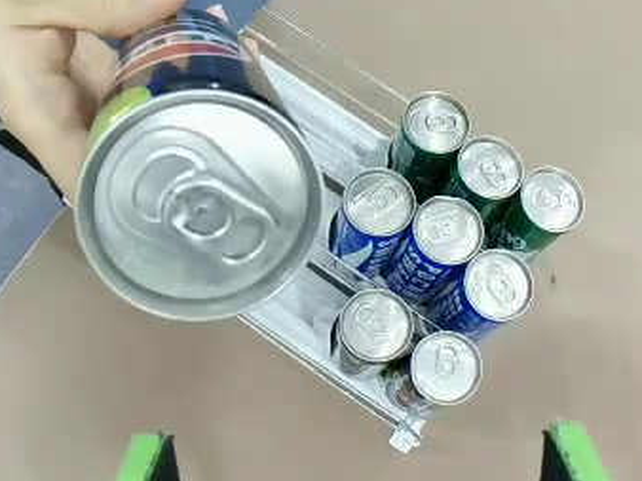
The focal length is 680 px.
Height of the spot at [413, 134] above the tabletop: 5.5 inches
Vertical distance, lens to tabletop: 23.1 inches
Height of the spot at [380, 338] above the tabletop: 4.9 inches
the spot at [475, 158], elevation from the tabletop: 5.6 inches
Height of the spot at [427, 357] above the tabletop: 5.0 inches
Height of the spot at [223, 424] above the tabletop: 0.0 inches
